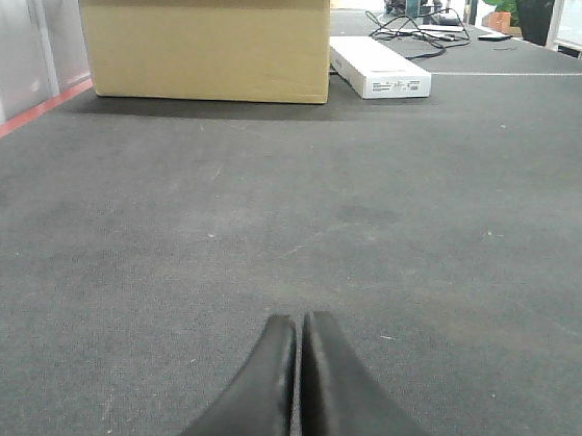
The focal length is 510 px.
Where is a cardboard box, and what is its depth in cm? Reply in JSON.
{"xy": [256, 47], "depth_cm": 95.1}
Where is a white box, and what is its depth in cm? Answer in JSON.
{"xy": [374, 70], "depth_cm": 107.3}
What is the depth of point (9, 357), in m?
0.351
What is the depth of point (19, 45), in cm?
98.3
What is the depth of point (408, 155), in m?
0.734
